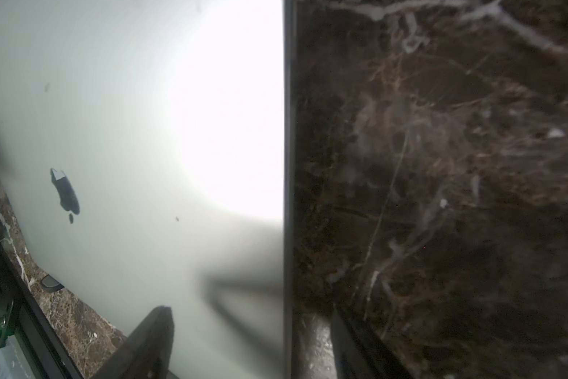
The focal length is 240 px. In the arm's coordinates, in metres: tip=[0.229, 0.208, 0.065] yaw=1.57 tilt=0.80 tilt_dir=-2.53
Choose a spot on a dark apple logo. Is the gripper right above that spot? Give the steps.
Dark apple logo: at (65, 192)
Where the gripper would land: (257, 312)
Gap right in the image ≈ -0.133 m
Gap up in the image ≈ 0.051 m
Image right, in the arm's axes = (cos(yaw), sin(yaw)) = (cos(1.57), sin(1.57)) = (0.001, 1.000)
Image up, in the arm's axes = (-sin(yaw), cos(yaw)) = (-1.000, 0.001)
Move = gap right × image right + gap up × image up = -0.133 × (0.001, 1.000) + 0.051 × (-1.000, 0.001) = (-0.051, -0.133) m
Target = tip + move = (0.229, 0.208) + (-0.051, -0.133) = (0.178, 0.075) m
Distance to move = √((-0.051)² + (-0.133)²) = 0.142 m
Lined up (within 0.02 m)? 0.142 ≥ 0.02, so no
